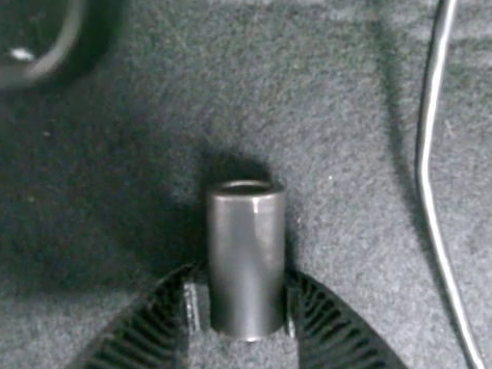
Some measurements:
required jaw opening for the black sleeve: 19 millimetres
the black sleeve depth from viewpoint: 107 millimetres
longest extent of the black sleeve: 38 millimetres
